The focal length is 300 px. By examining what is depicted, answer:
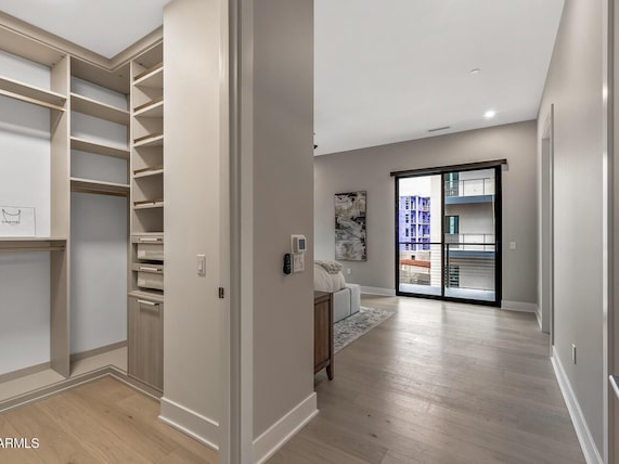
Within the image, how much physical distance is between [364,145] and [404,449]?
17.4ft

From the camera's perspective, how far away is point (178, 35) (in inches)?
77.6

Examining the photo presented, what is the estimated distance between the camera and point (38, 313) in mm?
2560

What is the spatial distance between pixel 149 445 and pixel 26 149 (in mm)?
2528

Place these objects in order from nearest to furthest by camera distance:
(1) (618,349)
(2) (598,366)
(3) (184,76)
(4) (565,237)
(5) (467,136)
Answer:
(1) (618,349), (2) (598,366), (3) (184,76), (4) (565,237), (5) (467,136)

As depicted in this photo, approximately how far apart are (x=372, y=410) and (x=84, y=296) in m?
2.80

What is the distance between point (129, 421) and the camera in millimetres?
1976

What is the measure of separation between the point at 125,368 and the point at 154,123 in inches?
84.5

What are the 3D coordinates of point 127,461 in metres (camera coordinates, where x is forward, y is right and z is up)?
(1.64, -0.99, -1.25)

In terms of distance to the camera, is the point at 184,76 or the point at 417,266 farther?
the point at 417,266

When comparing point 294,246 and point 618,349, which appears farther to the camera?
point 294,246

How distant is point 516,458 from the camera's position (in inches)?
64.5

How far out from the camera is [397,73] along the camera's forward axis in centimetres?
326

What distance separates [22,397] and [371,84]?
168 inches

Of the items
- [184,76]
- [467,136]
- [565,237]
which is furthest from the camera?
[467,136]

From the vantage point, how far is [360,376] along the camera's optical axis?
2591mm

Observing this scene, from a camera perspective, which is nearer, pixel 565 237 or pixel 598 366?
pixel 598 366

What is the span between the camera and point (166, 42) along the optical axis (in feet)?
6.70

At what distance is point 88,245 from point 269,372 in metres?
2.42

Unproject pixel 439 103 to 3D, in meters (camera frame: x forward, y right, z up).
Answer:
(4.03, 1.75, 1.73)

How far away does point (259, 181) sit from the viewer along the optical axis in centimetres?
159

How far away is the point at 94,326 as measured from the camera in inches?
116

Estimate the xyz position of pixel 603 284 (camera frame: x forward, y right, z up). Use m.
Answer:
(1.28, 1.25, -0.22)
